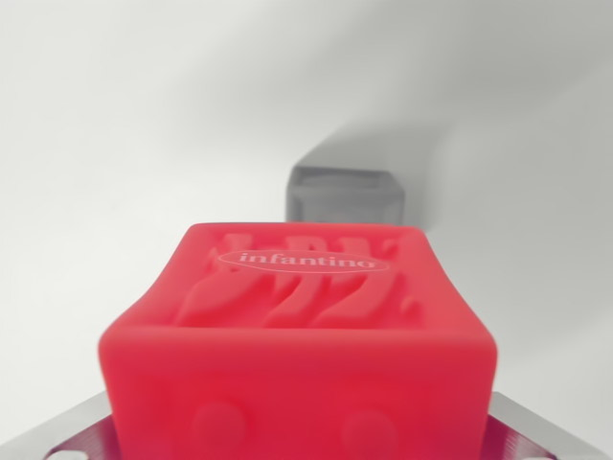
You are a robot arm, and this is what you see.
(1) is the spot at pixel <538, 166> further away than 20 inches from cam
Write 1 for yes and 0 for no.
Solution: 0
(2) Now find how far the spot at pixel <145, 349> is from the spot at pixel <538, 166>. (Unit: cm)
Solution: around 25.2 centimeters
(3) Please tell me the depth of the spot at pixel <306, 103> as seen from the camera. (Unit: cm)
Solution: around 25.9 centimeters
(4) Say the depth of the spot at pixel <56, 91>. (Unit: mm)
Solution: around 258 millimeters
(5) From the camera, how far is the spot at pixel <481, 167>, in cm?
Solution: around 26.8 centimeters
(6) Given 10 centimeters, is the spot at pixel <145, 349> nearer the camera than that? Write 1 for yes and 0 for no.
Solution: 1
